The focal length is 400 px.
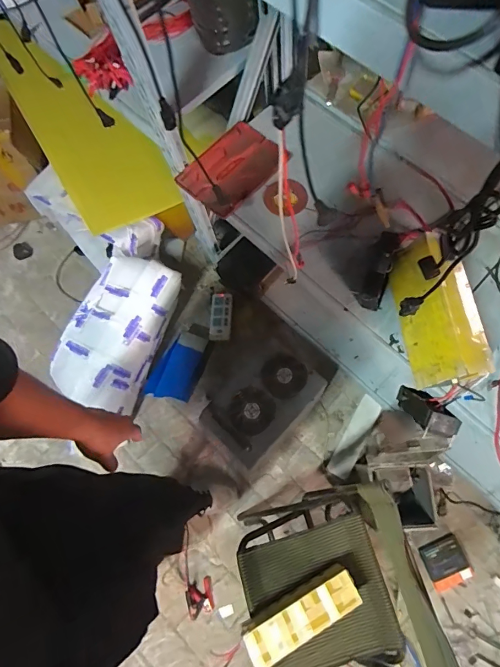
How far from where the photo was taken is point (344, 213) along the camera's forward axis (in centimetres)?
91.3

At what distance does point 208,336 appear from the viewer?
1.463m

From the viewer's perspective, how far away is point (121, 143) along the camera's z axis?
1.406 m

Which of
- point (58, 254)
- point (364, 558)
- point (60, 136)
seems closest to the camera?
point (364, 558)

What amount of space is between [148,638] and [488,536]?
1.089 m

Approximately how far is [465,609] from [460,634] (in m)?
0.067

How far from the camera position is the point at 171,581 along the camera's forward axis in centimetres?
129.5

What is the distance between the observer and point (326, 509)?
1261 mm

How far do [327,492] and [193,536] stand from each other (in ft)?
1.963

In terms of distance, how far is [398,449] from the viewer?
3.124 ft

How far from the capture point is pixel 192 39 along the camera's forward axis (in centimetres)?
102.6

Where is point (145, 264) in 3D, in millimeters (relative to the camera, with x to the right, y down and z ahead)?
(-336, -235, 1350)

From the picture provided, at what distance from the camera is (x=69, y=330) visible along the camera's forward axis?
4.347ft

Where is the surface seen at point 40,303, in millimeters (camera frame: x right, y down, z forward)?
(-794, -122, 1609)

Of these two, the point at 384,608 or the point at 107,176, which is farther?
the point at 107,176

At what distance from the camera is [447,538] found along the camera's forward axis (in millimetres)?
1224

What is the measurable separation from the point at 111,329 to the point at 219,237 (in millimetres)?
578

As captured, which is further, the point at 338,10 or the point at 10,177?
the point at 10,177

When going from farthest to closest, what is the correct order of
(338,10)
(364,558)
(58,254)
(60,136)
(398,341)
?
(58,254), (60,136), (364,558), (398,341), (338,10)

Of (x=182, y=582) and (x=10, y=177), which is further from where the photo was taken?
(x=10, y=177)

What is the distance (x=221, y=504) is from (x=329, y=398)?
1.661 feet

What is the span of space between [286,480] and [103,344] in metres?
0.743

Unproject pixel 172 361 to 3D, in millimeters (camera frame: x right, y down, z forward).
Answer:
(-269, 94, 1463)
